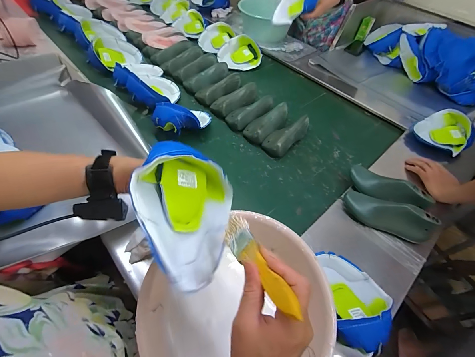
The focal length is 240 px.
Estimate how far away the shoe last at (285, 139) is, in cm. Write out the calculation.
Opposite edges: (267, 154), (307, 115)
Real size ≈ 19.1 cm
Size in the image = √((307 − 267)² + (154 − 115)²) = 56 px
Depth = focal length × real size / size in the image = 240 × 19.1 / 56 = 81.9 cm
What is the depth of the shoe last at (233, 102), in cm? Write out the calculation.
Opposite edges: (211, 112), (256, 87)
Real size ≈ 20.4 cm
Size in the image = √((256 − 211)² + (112 − 87)²) = 51 px
Depth = focal length × real size / size in the image = 240 × 20.4 / 51 = 96.0 cm
